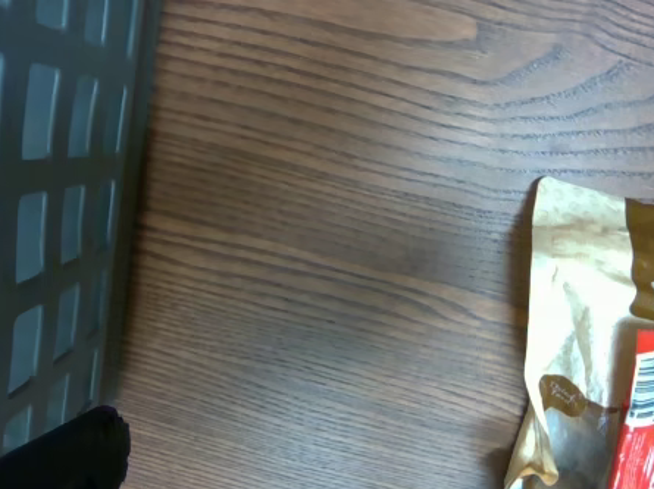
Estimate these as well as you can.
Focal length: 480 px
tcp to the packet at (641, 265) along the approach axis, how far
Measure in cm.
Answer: Approx. 12.3 cm.
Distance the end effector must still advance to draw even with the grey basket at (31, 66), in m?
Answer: 0.068 m more.
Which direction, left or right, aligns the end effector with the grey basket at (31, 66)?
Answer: Left!
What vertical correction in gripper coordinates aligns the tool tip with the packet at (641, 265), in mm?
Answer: Go 22 mm down.
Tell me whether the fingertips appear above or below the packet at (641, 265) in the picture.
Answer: The fingertips appear below the packet at (641, 265) in the picture.
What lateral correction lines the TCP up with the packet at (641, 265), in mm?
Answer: Close to 117 mm right.
